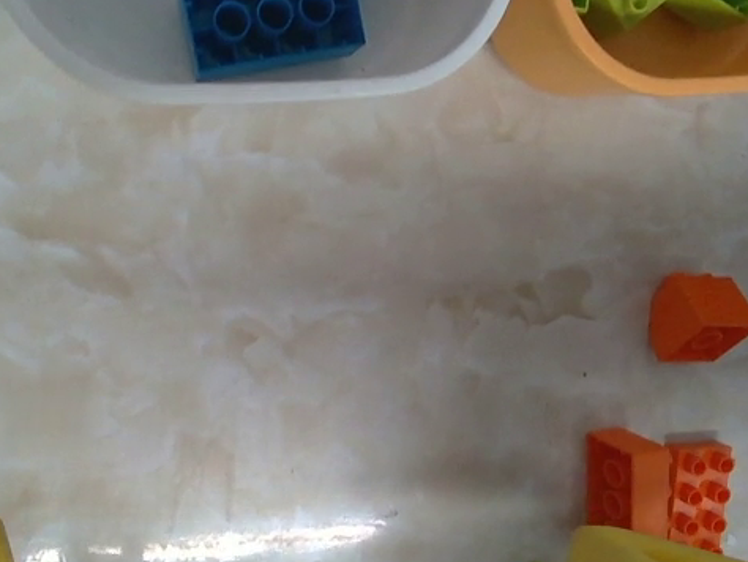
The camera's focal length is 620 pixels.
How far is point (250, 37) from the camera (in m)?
0.228
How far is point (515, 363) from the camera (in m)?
0.291
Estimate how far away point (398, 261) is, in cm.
27.3
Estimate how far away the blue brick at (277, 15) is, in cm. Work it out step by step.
True span ≈ 6.3 cm
Edge pixels: (189, 31), (357, 1)
Span in the image = √((357 - 189)² + (31 - 1)²) = 171 px
Depth = focal length · true span / span in the image = 620 · 6.3 / 171 = 22.8 cm
